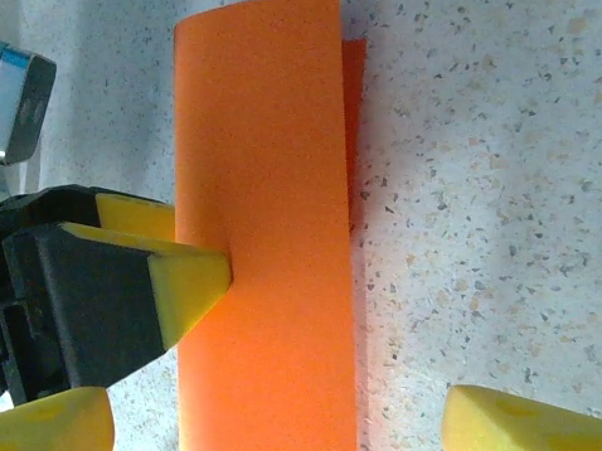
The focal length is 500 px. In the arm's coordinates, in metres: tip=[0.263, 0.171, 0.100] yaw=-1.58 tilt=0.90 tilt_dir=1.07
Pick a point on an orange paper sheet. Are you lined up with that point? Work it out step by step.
Orange paper sheet: pixel (265, 367)
Going straight down, the gripper lands at: (493, 319)
Gap right in the image: about -0.075 m
Gap up in the image: about -0.028 m
Image right, in the arm's axes = (cos(yaw), sin(yaw)) = (cos(-1.58), sin(-1.58)) = (-0.009, -1.000)
Image up, in the arm's axes = (-sin(yaw), cos(yaw)) = (1.000, -0.009)
Move = gap right * image right + gap up * image up = -0.075 * (-0.009, -1.000) + (-0.028) * (1.000, -0.009) = (-0.027, 0.075) m
Goal = tip + move = (0.263, 0.171) + (-0.027, 0.075) = (0.236, 0.246) m
Length of the move = sqrt((-0.027)^2 + 0.075^2) = 0.080 m
Lined up (within 0.02 m)? 0.080 >= 0.02, so no
